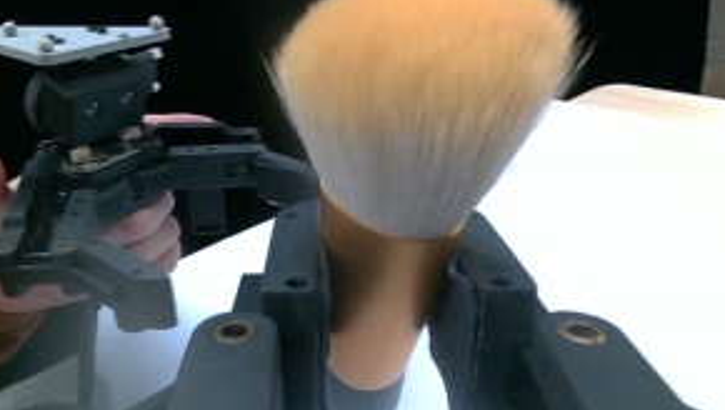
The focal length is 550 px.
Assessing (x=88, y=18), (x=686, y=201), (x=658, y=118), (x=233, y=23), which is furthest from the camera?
(x=233, y=23)

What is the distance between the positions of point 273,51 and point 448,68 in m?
1.25

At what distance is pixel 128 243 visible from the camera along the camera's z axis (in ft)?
0.87

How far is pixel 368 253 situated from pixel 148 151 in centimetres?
20.6

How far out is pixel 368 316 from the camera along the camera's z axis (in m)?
0.09

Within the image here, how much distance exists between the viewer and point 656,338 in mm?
282

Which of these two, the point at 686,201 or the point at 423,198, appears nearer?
the point at 423,198

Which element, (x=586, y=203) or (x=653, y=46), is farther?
(x=653, y=46)

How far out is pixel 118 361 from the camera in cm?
39.2

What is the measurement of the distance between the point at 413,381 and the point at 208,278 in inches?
9.07

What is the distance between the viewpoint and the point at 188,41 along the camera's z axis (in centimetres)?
115.1

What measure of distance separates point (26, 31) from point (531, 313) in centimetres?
24.2

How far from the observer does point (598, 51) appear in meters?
1.39

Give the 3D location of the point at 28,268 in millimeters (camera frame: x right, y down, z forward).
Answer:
(-122, 23, 189)

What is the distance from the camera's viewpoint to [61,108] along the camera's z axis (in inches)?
8.97

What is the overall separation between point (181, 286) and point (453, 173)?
0.43 meters

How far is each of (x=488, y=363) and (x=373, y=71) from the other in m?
0.04

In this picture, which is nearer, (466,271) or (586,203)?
(466,271)

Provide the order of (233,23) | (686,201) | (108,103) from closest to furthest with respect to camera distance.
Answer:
(108,103), (686,201), (233,23)

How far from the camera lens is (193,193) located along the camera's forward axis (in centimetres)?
27.1

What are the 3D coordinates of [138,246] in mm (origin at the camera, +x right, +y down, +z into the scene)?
(-115, 21, 270)

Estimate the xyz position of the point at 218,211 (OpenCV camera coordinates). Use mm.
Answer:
(-76, 3, 282)

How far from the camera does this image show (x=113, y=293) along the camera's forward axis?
0.600 ft
